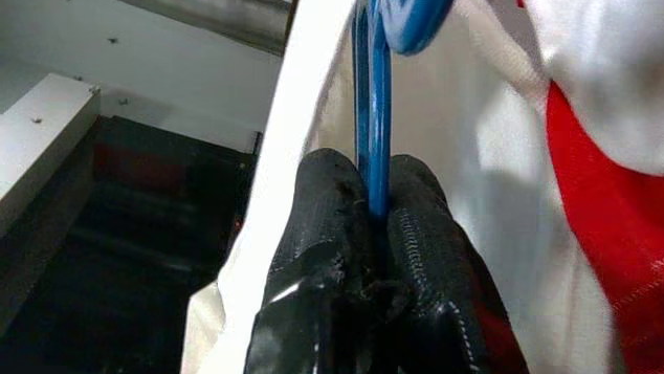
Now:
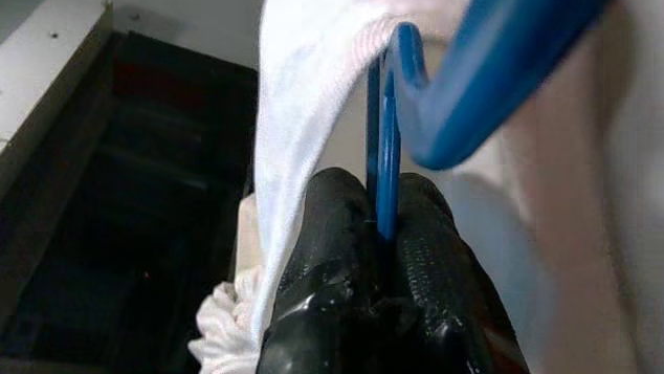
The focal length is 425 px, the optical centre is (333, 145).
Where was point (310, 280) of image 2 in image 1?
on the gripper
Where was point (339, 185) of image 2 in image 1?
on the gripper
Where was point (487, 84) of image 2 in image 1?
on the gripper
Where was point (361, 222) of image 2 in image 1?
on the gripper
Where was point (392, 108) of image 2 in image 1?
on the gripper
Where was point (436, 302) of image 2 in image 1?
on the gripper
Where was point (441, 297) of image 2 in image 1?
on the gripper
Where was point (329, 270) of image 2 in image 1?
on the gripper
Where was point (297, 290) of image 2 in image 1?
on the gripper
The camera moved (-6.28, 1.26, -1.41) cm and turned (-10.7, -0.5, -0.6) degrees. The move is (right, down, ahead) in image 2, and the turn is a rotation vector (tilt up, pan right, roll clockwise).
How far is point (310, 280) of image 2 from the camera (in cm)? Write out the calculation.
Match in image 1: it moves with the camera, so can't triangulate
Estimated depth ≈ 5.9 cm
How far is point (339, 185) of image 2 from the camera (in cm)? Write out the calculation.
Match in image 1: it moves with the camera, so can't triangulate
Estimated depth ≈ 7.9 cm
